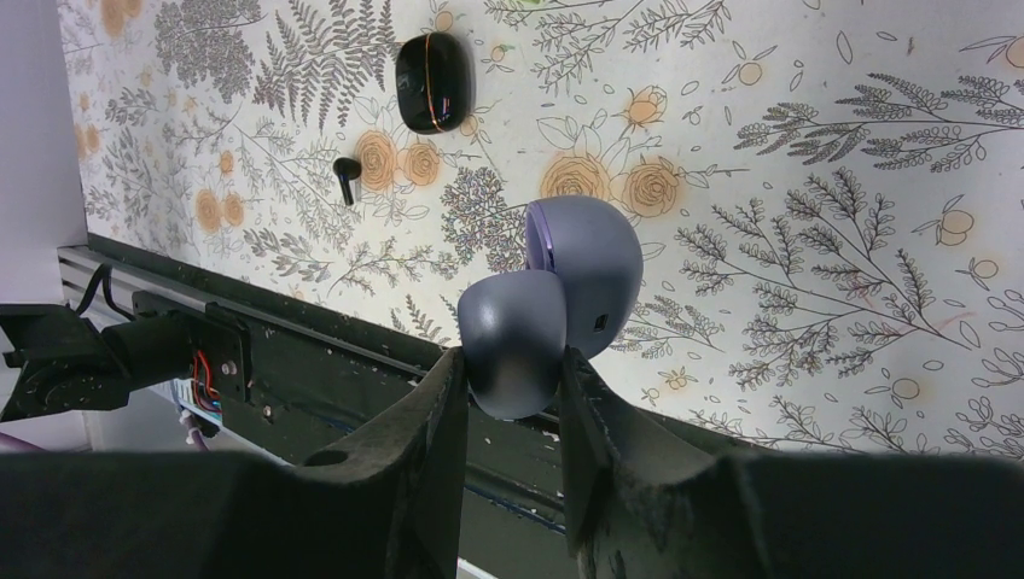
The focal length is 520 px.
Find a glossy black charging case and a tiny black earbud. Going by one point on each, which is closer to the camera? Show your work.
Glossy black charging case: pixel (431, 65), depth ≈ 28.1 cm
Tiny black earbud: pixel (347, 165), depth ≈ 34.6 cm
Compare the depths: 28.1 < 34.6
Closer to the camera: glossy black charging case
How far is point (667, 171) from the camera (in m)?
0.250
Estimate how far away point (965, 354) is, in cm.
20.3
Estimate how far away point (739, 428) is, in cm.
25.4
